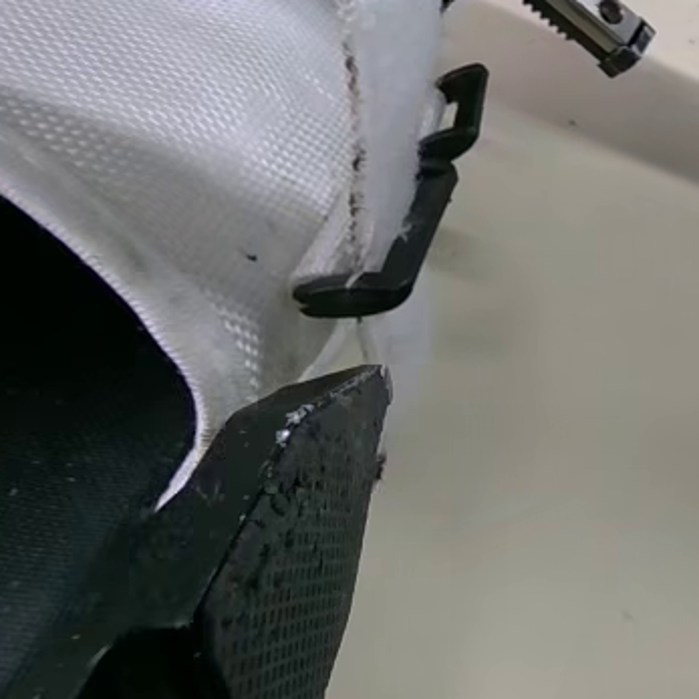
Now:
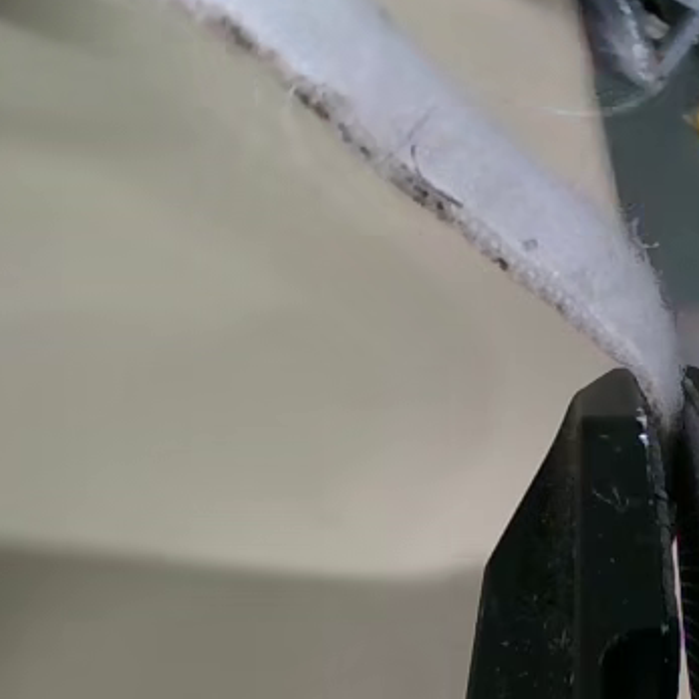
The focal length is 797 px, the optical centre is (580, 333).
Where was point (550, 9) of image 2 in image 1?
out of view
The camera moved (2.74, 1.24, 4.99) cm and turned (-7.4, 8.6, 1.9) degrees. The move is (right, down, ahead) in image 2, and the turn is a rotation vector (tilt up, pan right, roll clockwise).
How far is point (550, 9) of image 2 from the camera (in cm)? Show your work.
Match in image 1: out of view, so can't triangulate
Estimated depth ≈ 23.7 cm
